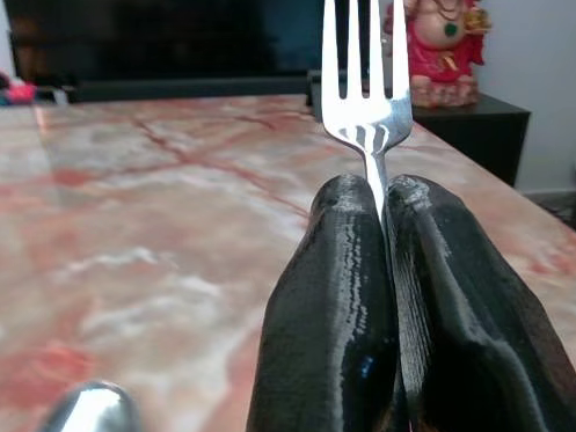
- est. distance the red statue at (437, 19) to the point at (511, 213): 48 inches
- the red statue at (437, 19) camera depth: 55 inches
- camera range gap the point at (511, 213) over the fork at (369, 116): 10 inches
